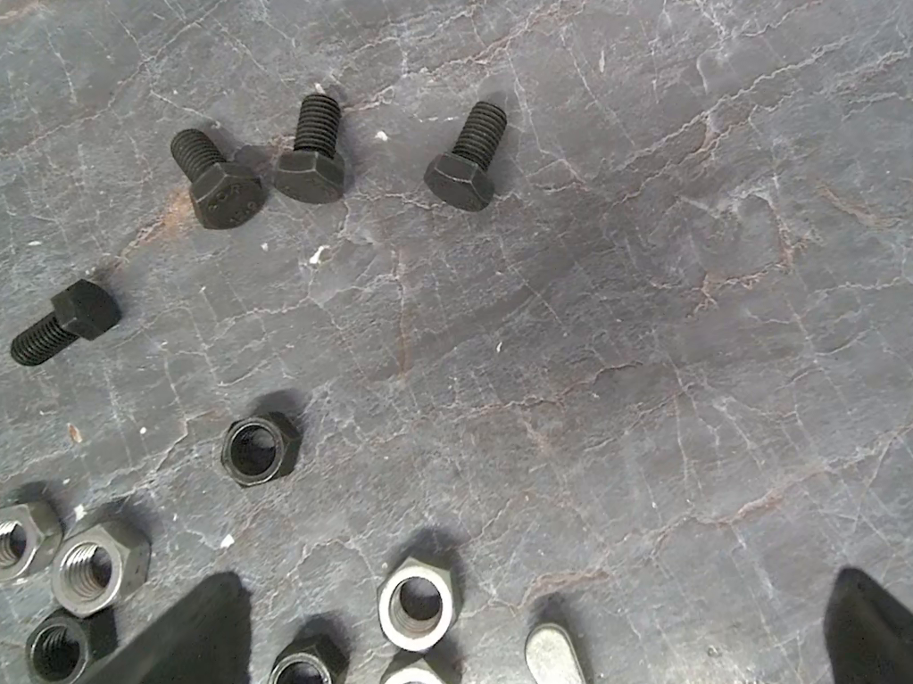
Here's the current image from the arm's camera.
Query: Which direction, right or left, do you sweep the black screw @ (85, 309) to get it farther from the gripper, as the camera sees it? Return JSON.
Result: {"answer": "left"}
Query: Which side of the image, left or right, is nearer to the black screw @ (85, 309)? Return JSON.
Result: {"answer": "left"}
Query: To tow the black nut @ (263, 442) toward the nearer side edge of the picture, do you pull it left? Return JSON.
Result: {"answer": "yes"}
